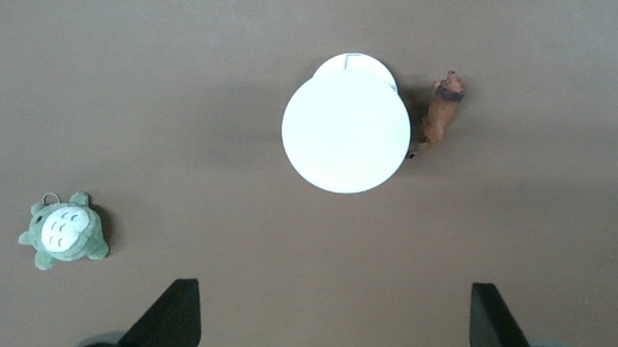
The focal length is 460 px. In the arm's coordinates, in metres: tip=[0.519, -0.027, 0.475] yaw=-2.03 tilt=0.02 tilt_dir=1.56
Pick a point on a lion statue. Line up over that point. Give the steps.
Lion statue: at (441, 108)
Spot straight below the gripper: (359, 177)
Error right in the picture ≈ 0.096 m
Error up in the picture ≈ 0.053 m
Picture right, in the arm's axes = (cos(yaw), sin(yaw)) = (cos(-2.03), sin(-2.03)) = (-0.443, -0.896)
Picture up, in the arm's axes = (-sin(yaw), cos(yaw)) = (0.896, -0.443)
Move = error right * picture right + error up * picture up = 0.096 * (-0.443, -0.896) + 0.053 * (0.896, -0.443) = (0.005, -0.109) m
Target = tip + move = (0.519, -0.027) + (0.005, -0.109) = (0.524, -0.136) m
Distance to move = sqrt(0.005^2 + (-0.109)^2) = 0.109 m
Lined up before moving (within 0.02 m)? 0.109 >= 0.02, so no
